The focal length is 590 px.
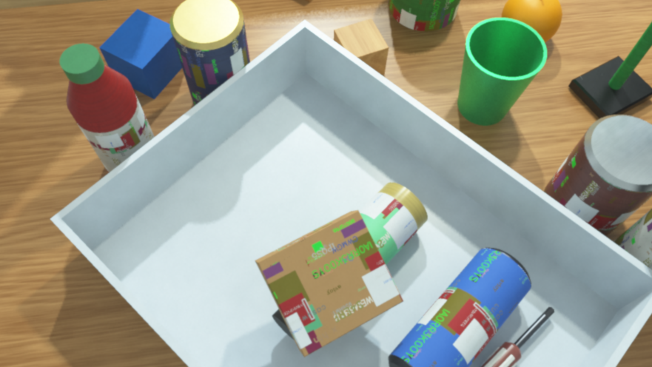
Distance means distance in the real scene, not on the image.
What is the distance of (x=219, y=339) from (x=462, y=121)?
33.1 cm

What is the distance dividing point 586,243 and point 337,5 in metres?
0.390

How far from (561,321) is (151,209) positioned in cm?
39.1

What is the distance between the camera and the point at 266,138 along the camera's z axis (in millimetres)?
605

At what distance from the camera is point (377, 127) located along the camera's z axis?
61.3 cm

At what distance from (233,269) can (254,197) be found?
0.075m

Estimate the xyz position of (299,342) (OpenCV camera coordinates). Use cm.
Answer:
(-2.0, 12.0, 44.4)

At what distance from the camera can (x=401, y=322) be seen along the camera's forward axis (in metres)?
0.517

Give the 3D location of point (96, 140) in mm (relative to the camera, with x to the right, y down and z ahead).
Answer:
(-199, -37, 510)

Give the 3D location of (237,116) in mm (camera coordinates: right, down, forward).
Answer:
(-90, -68, 592)

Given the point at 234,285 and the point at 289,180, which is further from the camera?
the point at 289,180

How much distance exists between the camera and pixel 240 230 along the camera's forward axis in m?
0.556

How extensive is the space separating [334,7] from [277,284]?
38.4 centimetres

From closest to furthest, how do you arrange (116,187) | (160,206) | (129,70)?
(116,187) < (160,206) < (129,70)

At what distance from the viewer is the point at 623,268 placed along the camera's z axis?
1.581 ft

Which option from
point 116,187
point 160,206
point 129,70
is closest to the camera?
point 116,187

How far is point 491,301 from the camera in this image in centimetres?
47.4

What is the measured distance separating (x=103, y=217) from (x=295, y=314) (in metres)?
0.205

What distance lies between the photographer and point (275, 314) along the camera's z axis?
0.483 metres

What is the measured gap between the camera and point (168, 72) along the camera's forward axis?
0.629 metres

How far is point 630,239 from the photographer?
0.489 m

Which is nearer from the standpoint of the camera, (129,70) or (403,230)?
(403,230)
